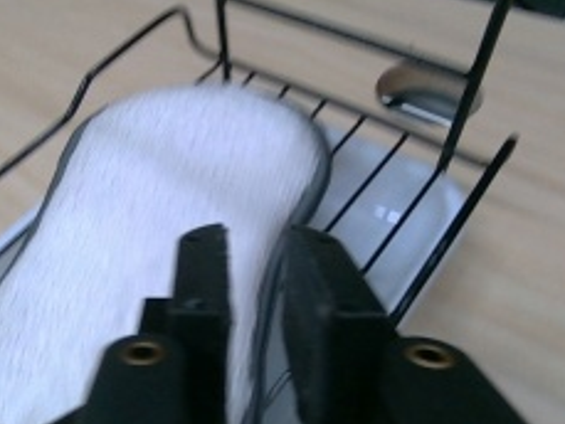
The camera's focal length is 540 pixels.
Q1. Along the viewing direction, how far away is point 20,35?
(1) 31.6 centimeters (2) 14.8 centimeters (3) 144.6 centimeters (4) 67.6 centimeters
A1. 1

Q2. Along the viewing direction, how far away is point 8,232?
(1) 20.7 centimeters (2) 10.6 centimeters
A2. 1

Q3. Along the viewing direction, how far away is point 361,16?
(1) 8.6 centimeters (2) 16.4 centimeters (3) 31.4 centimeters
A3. 3

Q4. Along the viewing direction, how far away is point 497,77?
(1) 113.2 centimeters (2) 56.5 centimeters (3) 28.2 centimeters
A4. 3

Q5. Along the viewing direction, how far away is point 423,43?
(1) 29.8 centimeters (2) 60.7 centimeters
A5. 1

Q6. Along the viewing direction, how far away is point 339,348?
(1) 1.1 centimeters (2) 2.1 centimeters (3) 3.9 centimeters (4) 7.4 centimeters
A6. 4

